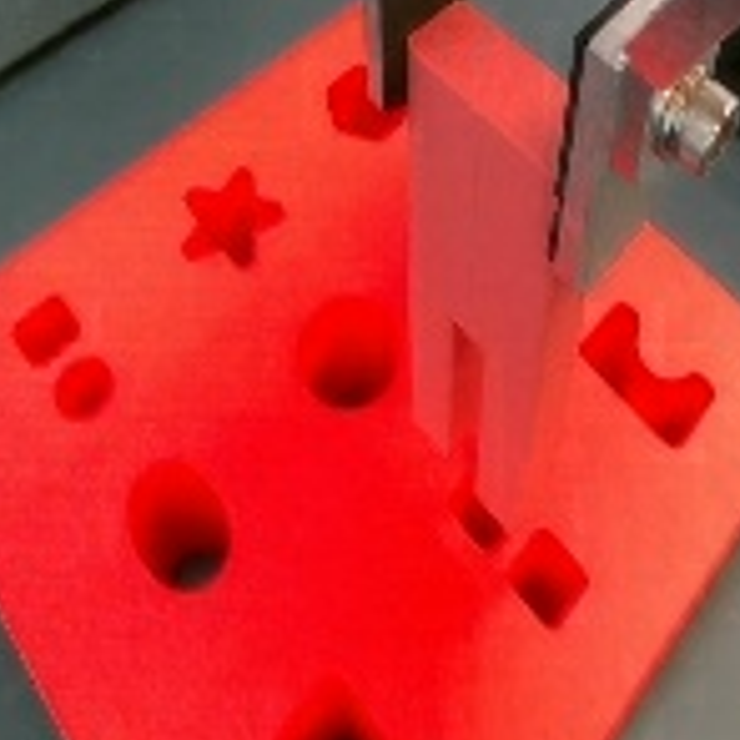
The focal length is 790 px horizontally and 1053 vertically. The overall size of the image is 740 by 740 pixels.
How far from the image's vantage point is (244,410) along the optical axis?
0.854 feet

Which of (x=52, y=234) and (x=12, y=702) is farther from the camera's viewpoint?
(x=52, y=234)

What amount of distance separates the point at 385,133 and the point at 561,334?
20.5 centimetres

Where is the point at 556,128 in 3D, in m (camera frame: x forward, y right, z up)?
(0.137, 0.033, 0.032)

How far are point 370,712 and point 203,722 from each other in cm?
4.4

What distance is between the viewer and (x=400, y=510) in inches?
9.54

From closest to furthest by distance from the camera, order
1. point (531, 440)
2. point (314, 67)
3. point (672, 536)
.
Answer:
point (531, 440) → point (672, 536) → point (314, 67)

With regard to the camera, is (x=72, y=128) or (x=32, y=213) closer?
(x=32, y=213)

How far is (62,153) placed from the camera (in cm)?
38.5

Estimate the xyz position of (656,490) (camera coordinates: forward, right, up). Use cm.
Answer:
(24.0, 9.0, -2.8)

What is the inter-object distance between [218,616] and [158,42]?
0.27 metres

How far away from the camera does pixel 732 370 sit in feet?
0.85

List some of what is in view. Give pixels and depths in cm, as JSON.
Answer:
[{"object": "board", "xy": [500, 722], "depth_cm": 21.5}, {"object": "block", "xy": [500, 319], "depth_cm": 16.4}]

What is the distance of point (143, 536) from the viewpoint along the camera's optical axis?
0.845 ft

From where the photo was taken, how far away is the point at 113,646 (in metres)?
0.23

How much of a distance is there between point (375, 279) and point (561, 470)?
83mm

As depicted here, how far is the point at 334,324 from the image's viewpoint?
11.18 inches

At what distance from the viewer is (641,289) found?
0.27 m
